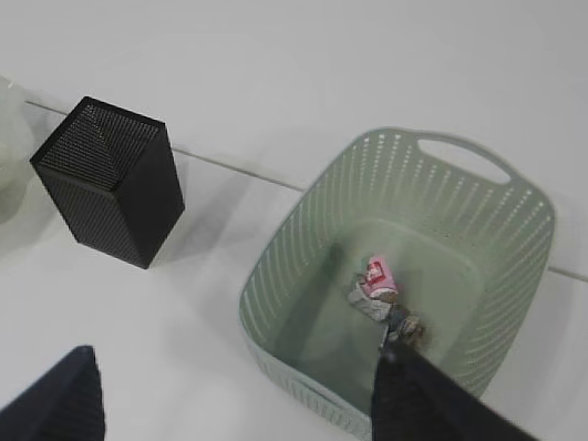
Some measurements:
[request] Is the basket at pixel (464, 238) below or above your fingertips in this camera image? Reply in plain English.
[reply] In the camera image, the basket at pixel (464, 238) is above the fingertips.
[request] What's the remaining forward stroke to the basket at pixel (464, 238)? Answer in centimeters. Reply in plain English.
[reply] The basket at pixel (464, 238) is 29.6 centimeters ahead.
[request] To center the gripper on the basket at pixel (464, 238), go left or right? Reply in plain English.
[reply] From what I can see, right.
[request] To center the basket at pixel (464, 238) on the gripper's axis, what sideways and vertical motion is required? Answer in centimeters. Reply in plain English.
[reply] Move 19.1 centimeters right and 10.4 centimeters down.
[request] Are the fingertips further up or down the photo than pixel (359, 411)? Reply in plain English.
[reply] The fingertips are further up in the photo.
